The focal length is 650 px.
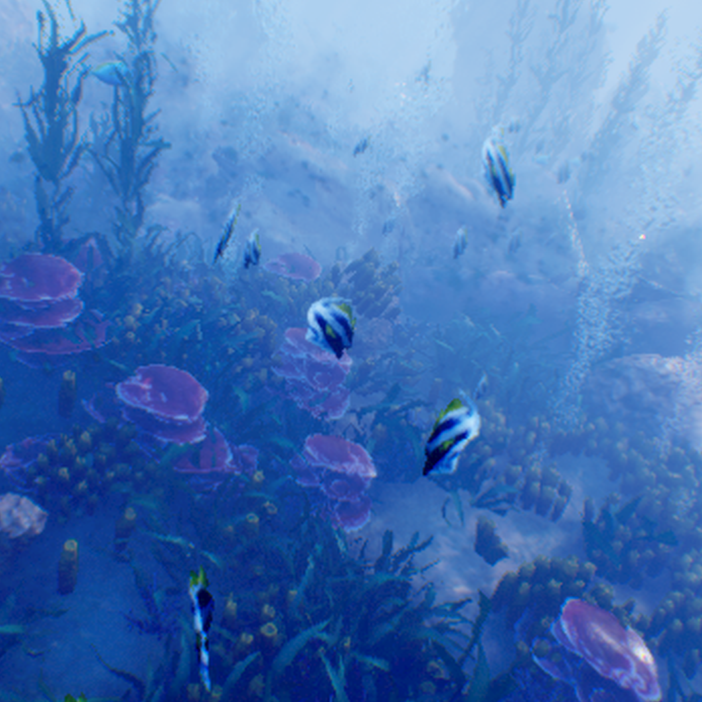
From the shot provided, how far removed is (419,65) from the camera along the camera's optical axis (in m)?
63.8

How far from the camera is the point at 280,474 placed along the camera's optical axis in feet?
26.4

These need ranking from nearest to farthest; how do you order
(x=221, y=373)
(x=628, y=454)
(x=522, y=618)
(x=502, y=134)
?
(x=522, y=618) → (x=502, y=134) → (x=221, y=373) → (x=628, y=454)

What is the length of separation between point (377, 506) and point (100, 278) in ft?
17.3

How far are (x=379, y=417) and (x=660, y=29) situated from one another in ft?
73.6

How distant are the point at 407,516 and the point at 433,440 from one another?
5.48 metres

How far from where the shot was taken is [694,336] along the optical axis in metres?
13.5

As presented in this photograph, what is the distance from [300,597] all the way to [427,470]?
3944 millimetres

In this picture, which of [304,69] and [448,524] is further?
[304,69]

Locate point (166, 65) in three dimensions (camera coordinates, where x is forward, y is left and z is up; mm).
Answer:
(20905, 6167, 9546)

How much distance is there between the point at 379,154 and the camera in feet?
95.8

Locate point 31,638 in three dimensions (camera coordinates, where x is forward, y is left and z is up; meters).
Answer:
(6.04, 2.98, -2.66)

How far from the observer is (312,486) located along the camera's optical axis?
26.5 feet

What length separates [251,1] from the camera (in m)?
32.8

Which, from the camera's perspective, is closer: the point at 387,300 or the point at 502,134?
the point at 502,134

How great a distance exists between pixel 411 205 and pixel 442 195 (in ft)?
4.34

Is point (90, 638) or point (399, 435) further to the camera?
point (399, 435)

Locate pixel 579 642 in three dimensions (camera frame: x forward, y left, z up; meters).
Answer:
(6.60, -2.22, -2.84)

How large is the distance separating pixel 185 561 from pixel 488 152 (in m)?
5.31

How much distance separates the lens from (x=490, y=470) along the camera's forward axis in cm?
934

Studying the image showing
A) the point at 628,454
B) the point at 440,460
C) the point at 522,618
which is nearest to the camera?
the point at 440,460

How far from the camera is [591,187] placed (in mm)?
19893

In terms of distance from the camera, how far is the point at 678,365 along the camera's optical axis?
12112 millimetres
